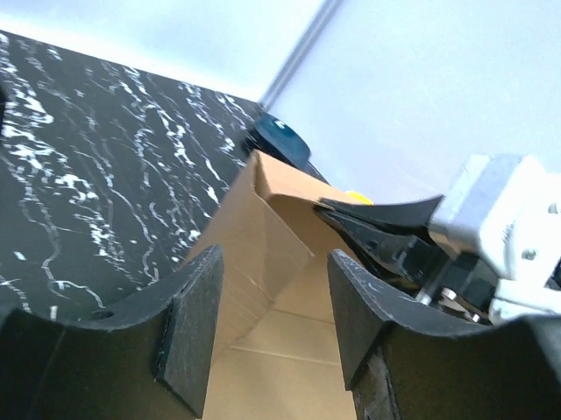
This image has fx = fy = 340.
Is the camera more than 1000 mm away from the point at (x=208, y=192)? Return JSON.
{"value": false}
Check whether the point at (x=322, y=323) lies at a greater depth than the point at (x=2, y=166). Return JSON.
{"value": true}
From the camera, how far is the point at (x=30, y=68)? [mm] Return JSON.
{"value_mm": 474}
Calculate the distance from the point at (x=30, y=68) to the point at (x=322, y=323). [mm] Return JSON.
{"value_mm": 536}
How far does the point at (x=194, y=58) lie from the point of view of this shot? [mm] Return JSON.
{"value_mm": 761}
